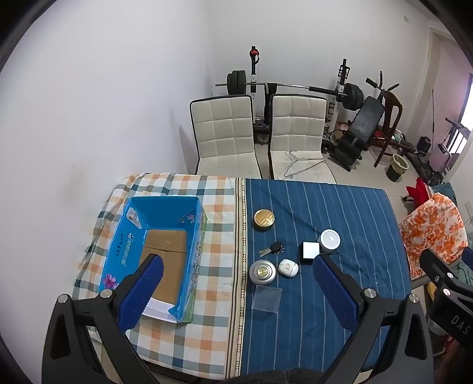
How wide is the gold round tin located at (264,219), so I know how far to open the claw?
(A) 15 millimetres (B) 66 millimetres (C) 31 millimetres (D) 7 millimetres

B

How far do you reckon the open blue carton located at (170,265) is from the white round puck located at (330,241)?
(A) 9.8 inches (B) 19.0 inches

B

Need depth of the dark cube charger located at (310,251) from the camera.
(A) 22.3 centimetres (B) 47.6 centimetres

B

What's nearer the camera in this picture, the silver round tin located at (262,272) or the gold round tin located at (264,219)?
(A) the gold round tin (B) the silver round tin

B

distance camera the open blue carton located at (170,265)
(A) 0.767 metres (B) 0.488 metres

B

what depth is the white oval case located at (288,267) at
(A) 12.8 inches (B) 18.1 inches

B

